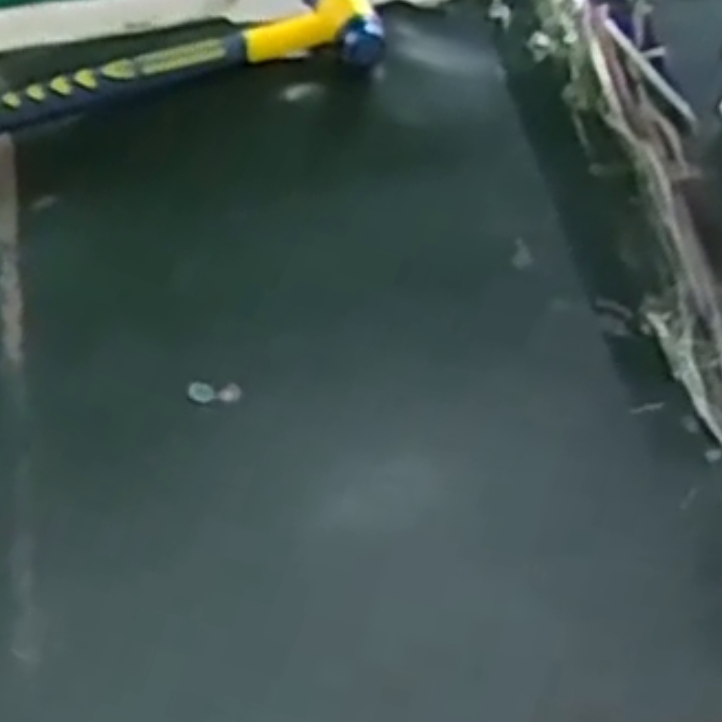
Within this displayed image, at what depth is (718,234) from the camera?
0.591 metres

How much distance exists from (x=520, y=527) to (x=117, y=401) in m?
0.181

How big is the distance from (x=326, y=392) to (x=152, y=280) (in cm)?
9.9

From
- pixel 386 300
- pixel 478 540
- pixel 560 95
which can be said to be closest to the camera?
pixel 478 540

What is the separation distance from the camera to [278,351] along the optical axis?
559 millimetres

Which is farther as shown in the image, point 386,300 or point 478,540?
point 386,300

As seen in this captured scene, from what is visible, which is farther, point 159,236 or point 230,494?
point 159,236

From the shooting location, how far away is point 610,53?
646mm

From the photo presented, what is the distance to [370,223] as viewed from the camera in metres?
0.593

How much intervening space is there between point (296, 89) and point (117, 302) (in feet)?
0.474

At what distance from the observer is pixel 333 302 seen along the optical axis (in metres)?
0.571

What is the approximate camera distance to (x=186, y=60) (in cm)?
63.7

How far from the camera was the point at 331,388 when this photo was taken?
1.803ft

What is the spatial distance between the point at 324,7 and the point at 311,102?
0.073m

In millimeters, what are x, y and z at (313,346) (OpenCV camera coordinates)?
(-21, -6, 560)

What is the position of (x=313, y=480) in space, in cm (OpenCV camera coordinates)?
(-2.0, 5.0, 52.5)

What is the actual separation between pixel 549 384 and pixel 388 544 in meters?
0.102

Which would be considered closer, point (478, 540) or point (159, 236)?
point (478, 540)

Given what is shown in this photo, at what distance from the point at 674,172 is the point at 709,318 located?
8.1 centimetres

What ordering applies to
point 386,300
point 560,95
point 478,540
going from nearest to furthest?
point 478,540 → point 386,300 → point 560,95

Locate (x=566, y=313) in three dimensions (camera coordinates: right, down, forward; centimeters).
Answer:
(9.1, -2.1, 57.4)

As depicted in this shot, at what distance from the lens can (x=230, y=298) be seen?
1.873ft

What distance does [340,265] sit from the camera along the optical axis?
1.903 ft
